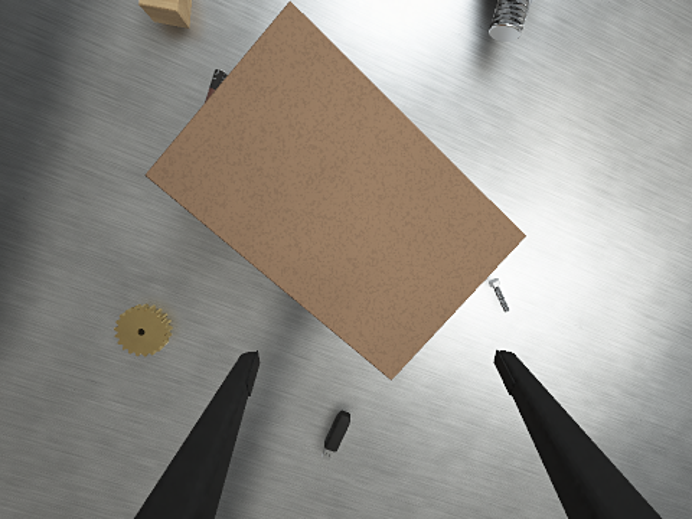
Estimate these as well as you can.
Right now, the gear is 28.2 cm from the gripper tips.
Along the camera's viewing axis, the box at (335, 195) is 24.0 cm out.
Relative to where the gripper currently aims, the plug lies 2.0 cm to the left and 22.0 cm down.
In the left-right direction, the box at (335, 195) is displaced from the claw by 1.9 cm to the left.
